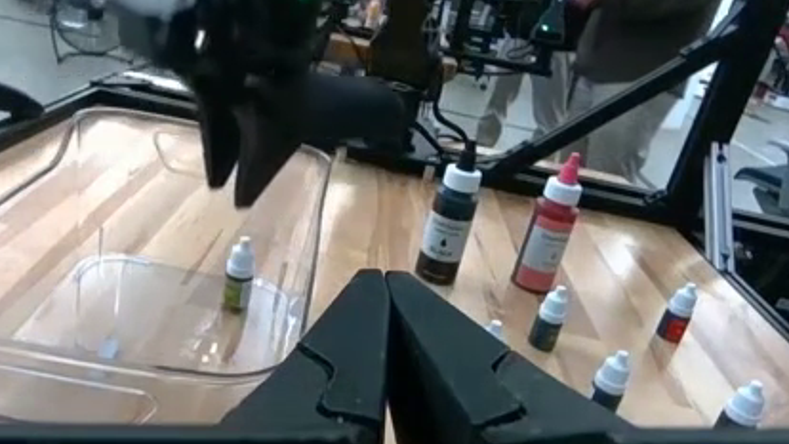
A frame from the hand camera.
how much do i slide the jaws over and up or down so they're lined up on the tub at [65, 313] left 18.1 cm; down 14.5 cm
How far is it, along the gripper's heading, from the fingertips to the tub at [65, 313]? around 24.0 cm
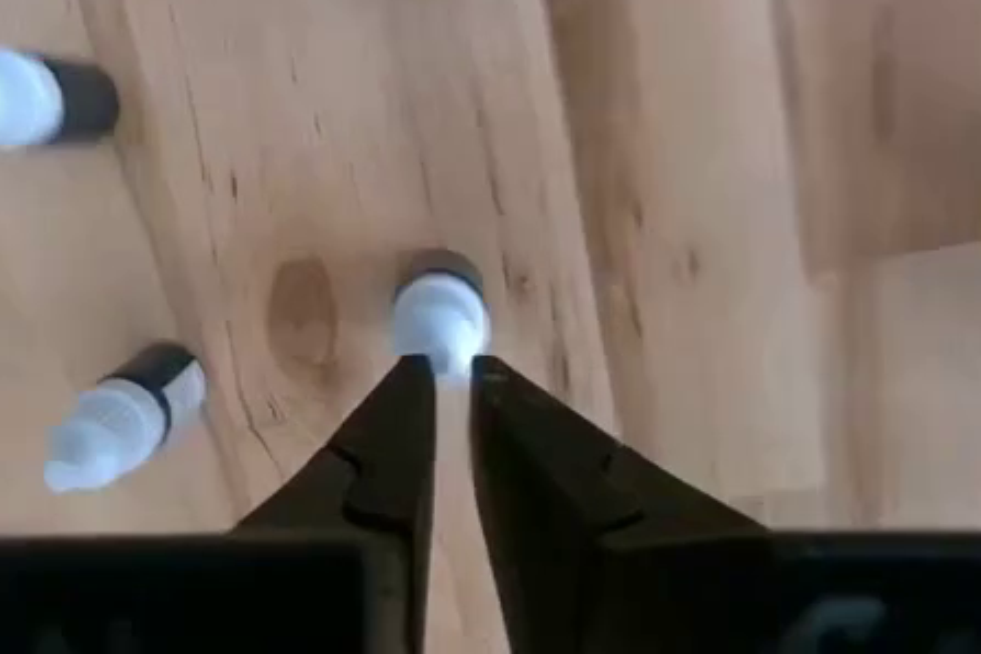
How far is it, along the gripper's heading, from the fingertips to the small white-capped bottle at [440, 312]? around 3.6 cm
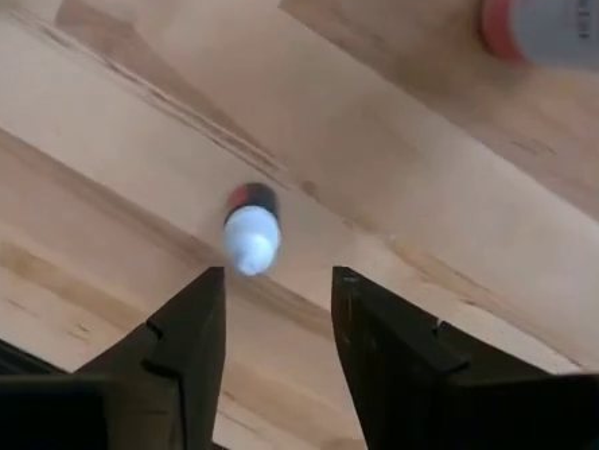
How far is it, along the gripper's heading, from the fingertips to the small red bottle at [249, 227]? around 2.9 cm
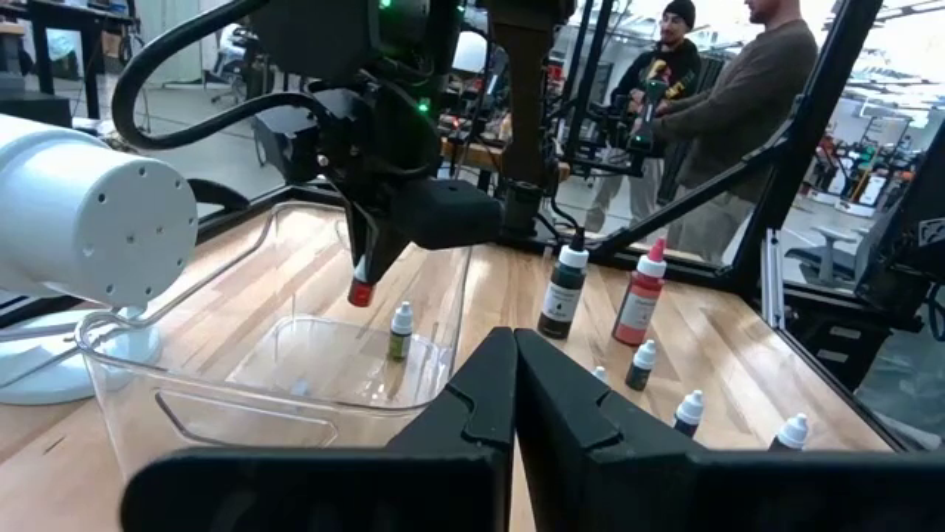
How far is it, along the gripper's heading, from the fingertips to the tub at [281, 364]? around 23.3 cm
